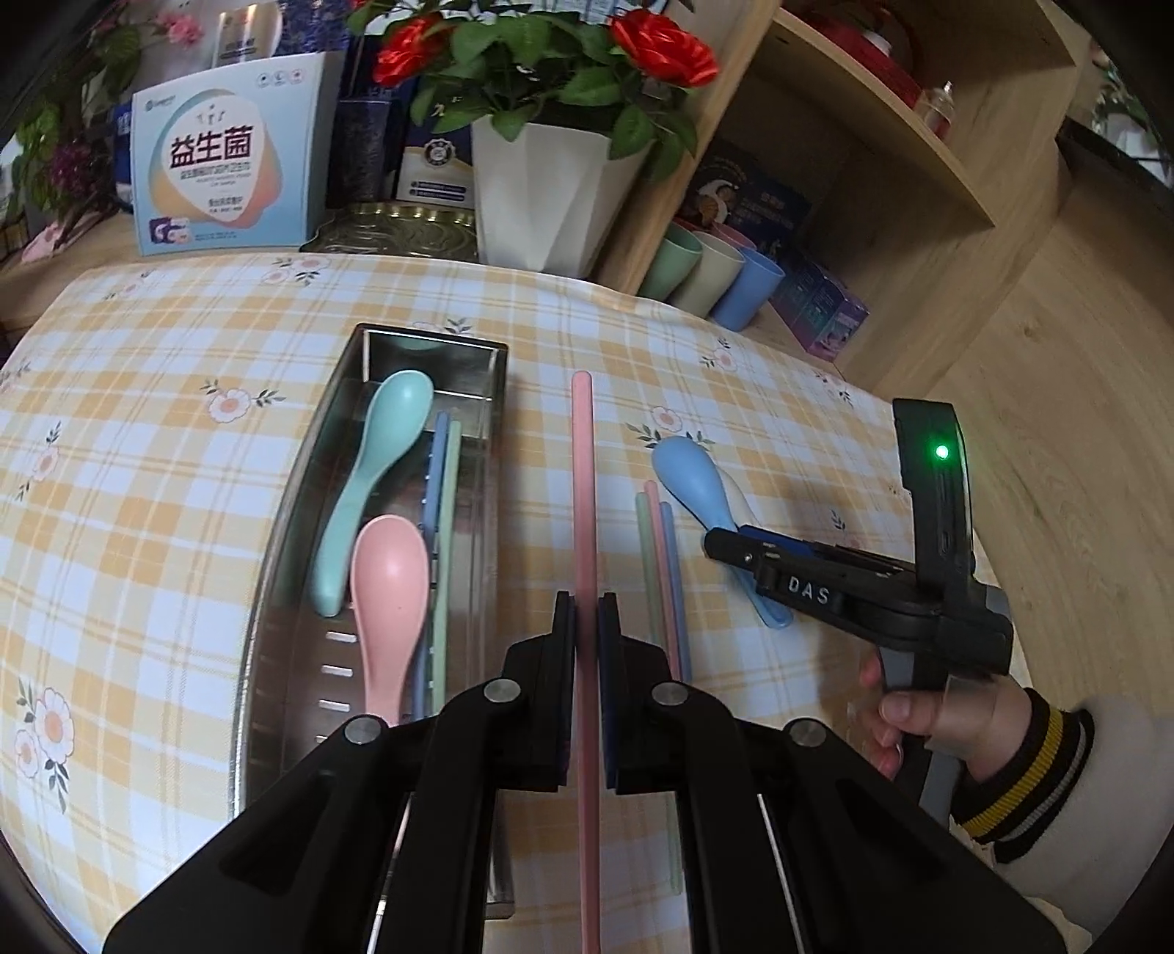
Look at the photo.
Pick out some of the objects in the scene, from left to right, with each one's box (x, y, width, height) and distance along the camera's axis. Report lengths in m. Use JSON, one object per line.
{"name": "metal tray", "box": [230, 324, 283, 593], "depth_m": 0.154}
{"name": "metal tray", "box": [302, 202, 176, 60], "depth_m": 0.460}
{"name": "teal spoon", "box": [310, 370, 124, 247], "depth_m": 0.237}
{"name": "pink spoon", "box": [350, 514, 80, 212], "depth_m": 0.182}
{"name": "blue chopstick", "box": [412, 411, 38, 309], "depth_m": 0.215}
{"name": "green chopstick", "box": [431, 419, 31, 296], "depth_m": 0.239}
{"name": "white flower pot", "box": [473, 117, 173, 160], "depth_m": 0.337}
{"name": "green cup", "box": [637, 223, 65, 79], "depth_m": 0.404}
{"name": "blue spoon", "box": [652, 437, 141, 192], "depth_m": 0.283}
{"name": "beige cup", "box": [669, 232, 75, 86], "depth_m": 0.448}
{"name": "blue cup", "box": [710, 249, 75, 83], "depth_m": 0.482}

